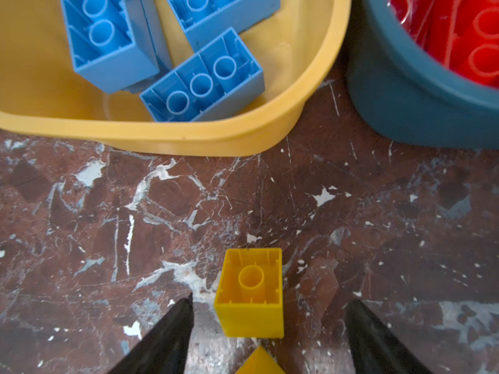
1. Moving the yellow tub seen at (34, 98) away from the photo's centre by pushing: which side is the pusher on, left or right?
a: left
b: right
b
2. If an object at the centre and the yellow tub seen at (34, 98) were listed from left to right, would the yellow tub seen at (34, 98) be listed after or before the centre object?
a: after
b: before
b
